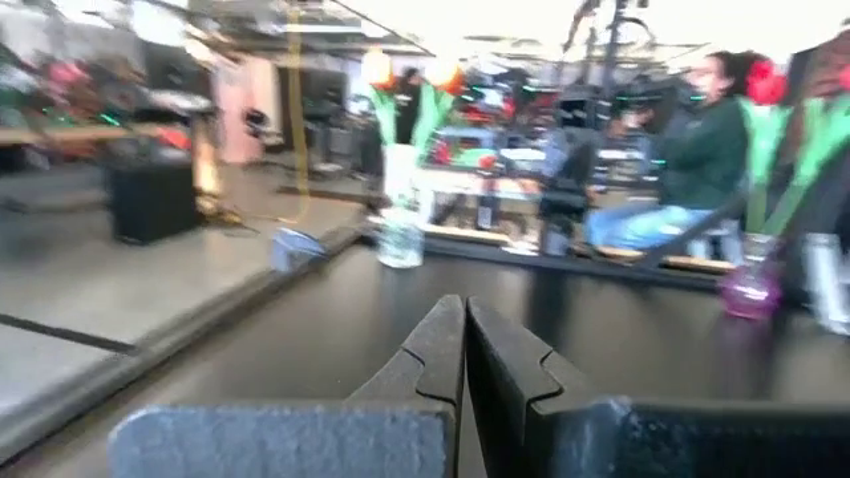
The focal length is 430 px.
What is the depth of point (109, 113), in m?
3.334
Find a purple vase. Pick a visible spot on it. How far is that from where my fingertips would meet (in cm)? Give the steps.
Where the fingertips would meet: at (467, 318), depth ≈ 11.0 cm
Purple vase: at (751, 290), depth ≈ 58.2 cm
Ahead = object depth - fingertip depth = 58.2 - 11.0 = 47.2 cm
Right of the fingertips ≈ 43.1 cm
Down from the fingertips ≈ 4.5 cm
Total distance = sqrt(ahead^2 + right^2 + down^2) = sqrt(47.2^2 + 43.1^2 + 4.5^2) = 64.1 cm
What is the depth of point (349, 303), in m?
0.568
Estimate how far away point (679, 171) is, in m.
1.930
